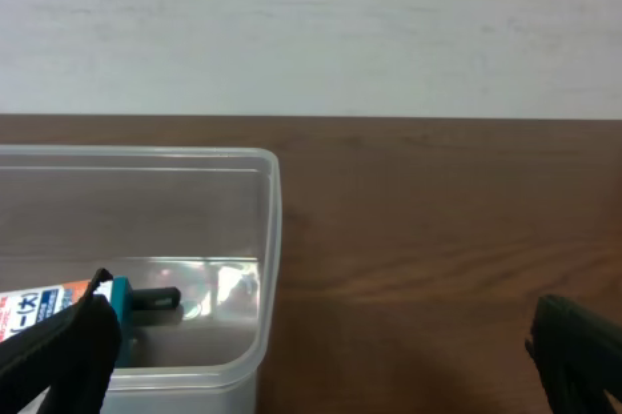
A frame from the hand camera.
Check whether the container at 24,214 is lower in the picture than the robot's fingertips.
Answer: No.
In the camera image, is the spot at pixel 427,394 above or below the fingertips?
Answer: In the camera image, the spot at pixel 427,394 is below the fingertips.
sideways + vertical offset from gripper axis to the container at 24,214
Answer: Go 23cm left and 9cm down.
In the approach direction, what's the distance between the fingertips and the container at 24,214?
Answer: Around 21cm to go.
